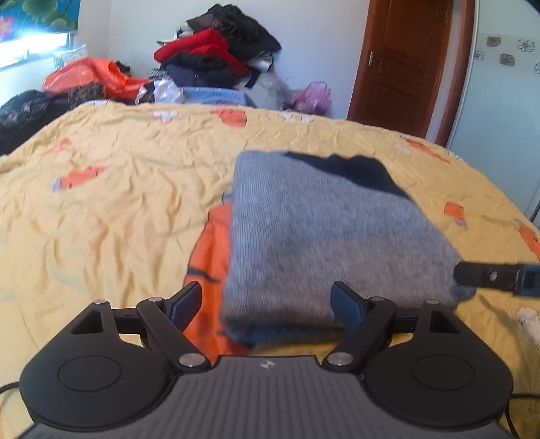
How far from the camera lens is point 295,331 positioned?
151 millimetres

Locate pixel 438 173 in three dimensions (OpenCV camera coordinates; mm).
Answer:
(411, -123, 496)

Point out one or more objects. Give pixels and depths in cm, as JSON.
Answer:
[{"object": "yellow bedspread", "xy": [118, 202], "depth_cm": 24.8}, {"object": "folded grey knit garment", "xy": [323, 236], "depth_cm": 19.8}, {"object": "orange bag", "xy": [88, 76], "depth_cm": 65.7}, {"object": "brown door", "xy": [401, 60], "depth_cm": 180.7}, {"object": "pink bag", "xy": [312, 94], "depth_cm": 190.0}]

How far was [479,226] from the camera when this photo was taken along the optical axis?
0.319 m

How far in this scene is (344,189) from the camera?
257mm

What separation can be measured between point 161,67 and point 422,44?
7.907 ft

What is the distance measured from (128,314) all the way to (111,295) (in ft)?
0.322

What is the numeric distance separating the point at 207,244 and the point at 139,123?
40.8 centimetres

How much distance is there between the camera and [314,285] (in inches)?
6.53

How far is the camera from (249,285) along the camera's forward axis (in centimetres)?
14.3

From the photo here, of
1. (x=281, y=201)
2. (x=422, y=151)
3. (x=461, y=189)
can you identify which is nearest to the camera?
(x=281, y=201)

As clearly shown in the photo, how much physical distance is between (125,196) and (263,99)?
1.730 m

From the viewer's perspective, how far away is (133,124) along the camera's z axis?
46.1 cm

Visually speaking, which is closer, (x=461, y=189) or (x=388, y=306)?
(x=388, y=306)

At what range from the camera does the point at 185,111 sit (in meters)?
0.595

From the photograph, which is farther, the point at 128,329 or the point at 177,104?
the point at 177,104

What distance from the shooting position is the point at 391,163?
0.473m

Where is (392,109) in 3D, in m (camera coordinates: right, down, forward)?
(1.261, -1.151, 2.119)
